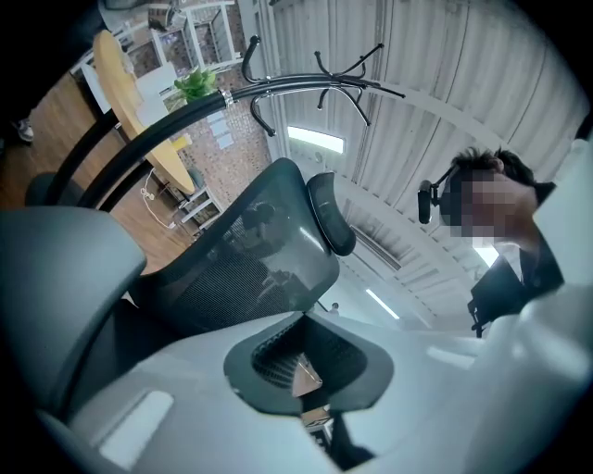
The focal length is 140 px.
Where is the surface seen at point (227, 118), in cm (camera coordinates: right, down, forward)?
(-122.6, -204.3, 173.3)

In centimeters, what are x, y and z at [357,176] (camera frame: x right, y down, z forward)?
(96.7, -108.1, 216.6)

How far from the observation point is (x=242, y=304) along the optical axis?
30.9cm

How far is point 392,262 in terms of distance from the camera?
2.290 m

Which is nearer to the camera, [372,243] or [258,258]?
[258,258]

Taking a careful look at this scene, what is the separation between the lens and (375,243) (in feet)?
8.172

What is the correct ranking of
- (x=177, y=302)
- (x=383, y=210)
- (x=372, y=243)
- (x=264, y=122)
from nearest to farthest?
(x=177, y=302) < (x=264, y=122) < (x=383, y=210) < (x=372, y=243)

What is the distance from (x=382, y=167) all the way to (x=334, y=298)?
3462mm

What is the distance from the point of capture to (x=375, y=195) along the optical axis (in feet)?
6.972

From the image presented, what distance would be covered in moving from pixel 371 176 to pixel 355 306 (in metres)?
3.352

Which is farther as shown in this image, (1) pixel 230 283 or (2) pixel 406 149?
(2) pixel 406 149

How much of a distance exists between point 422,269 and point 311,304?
274.2 centimetres

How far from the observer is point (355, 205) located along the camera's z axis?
2.570 meters

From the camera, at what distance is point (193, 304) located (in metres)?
0.228

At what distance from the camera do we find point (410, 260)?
222.9 centimetres

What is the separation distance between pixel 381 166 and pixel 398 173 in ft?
0.916

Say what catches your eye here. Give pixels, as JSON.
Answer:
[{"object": "coat rack", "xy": [343, 78]}, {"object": "mesh backrest", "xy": [251, 263]}]

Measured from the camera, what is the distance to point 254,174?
2850mm
